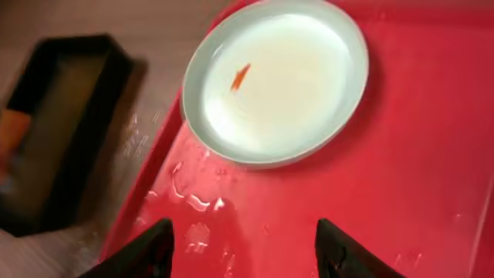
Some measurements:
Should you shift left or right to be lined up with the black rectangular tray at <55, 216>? left
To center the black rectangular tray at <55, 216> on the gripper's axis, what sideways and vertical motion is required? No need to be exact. left: 218 mm; down: 129 mm
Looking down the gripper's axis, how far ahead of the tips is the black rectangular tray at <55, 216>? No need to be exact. 148 mm
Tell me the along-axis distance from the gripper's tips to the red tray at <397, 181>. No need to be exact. 92 mm
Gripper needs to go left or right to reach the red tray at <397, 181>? right
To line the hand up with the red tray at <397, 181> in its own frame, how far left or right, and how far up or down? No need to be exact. right: 118 mm; down: 41 mm
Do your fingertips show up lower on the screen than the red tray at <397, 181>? yes
